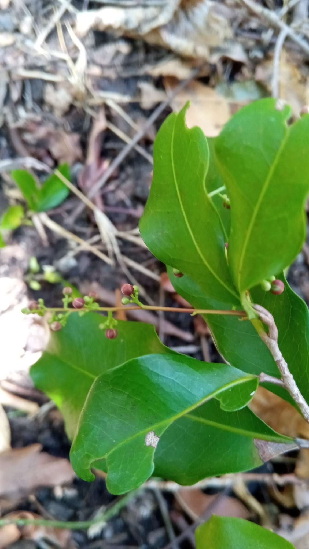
How wide does the lobed green leaf at pixel (186, 210) measure? Measure in m. Answer: 0.023 m
how far is the lobed green leaf at pixel (186, 210) from the pale dry stick at pixel (135, 140) in real life
Measure in m. Answer: 0.170 m
How wide is the pale dry stick at pixel (135, 140), so I know how far to open the claw? Measure in m. Answer: 0.004 m
Let me know the length of the twig at pixel (148, 308). Measure in m. Answer: 0.066 m
If you measured from the camera, would the pale dry stick at pixel (135, 140) or the twig at pixel (148, 308) be closer? Answer: The twig
